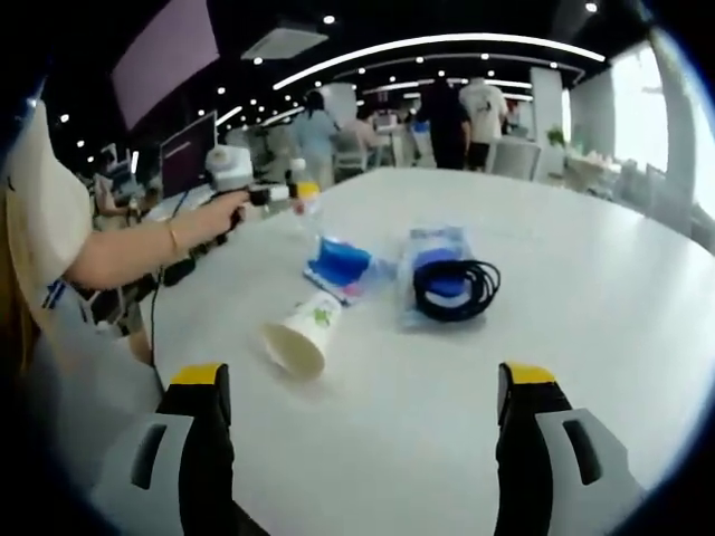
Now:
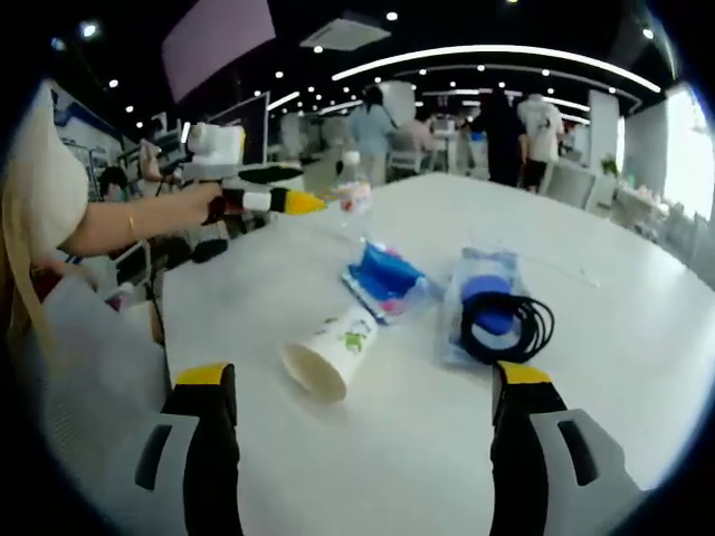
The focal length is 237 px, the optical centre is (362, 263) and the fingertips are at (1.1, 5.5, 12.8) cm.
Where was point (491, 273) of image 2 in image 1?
[438, 246]
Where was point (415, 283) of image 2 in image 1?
[368, 263]
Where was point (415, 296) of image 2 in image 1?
[371, 278]
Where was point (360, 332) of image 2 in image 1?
[326, 309]
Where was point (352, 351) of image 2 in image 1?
[322, 325]
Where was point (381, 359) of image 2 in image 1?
[349, 333]
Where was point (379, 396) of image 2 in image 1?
[351, 368]
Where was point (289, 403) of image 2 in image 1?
[273, 385]
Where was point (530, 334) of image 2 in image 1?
[480, 291]
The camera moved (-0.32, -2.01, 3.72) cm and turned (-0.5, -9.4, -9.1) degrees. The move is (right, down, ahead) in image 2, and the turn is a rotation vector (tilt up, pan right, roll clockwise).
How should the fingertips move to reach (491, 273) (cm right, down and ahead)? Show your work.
In image 1: (438, 246)
Lens distortion: too large to triangulate
Depth ≈ 32.1 cm
Right of the camera ≈ 19.5 cm
Down from the camera ≈ 1.5 cm
Offset = (right, down, depth) − fingertips = (19.5, 1.5, 32.1) − (1.1, 5.5, 12.8) = (18.4, -4.0, 19.3) cm
Between the fingers? no
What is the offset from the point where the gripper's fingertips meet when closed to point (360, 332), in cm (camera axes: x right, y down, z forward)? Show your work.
In image 1: (326, 309)
Lens distortion: small
Corrected for the turn = (326, 309) rotated by (0.5, 9.4, 9.1) degrees = (358, 303)
Disparity in y = 303 − 332 = -29 px
Pixels from centre = 303 − 263 = 40 px
Depth = (focal length × move down − pixels from centre × move ahead) / disparity = (237 × (-2.01) − 40 × 3.72) / (-29) = (-476.37 − 148.8) / (-29) = -625.17 / (-29) = 21.6 cm
Right of the camera ≈ -0.2 cm
Down from the camera ≈ 6.5 cm
Offset = (right, down, depth) − fingertips = (-0.2, 6.5, 21.6) − (1.1, 5.5, 12.8) = (-1.3, 1.0, 8.8) cm
Between the fingers? no
